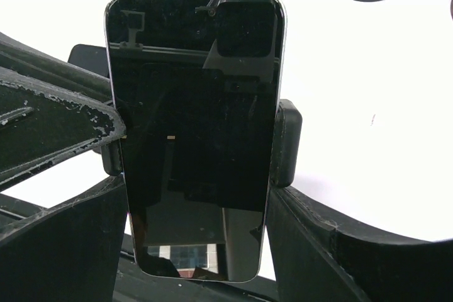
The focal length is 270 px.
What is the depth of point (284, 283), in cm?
11.1
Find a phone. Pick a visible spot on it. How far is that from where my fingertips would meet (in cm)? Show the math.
Where the fingertips would meet: pixel (197, 183), depth ≈ 14.9 cm
Phone: pixel (195, 48), depth ≈ 10.6 cm
Forward = object depth − fingertip depth = 10.6 − 14.9 = -4.3 cm
Right of the fingertips ≈ 0.0 cm
Down from the fingertips ≈ -5.8 cm
Total distance = √(forward² + right² + down²) = √((-4.3)² + 0.0² + (-5.8)²) = 7.2 cm
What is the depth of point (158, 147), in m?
0.122
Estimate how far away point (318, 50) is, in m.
0.345
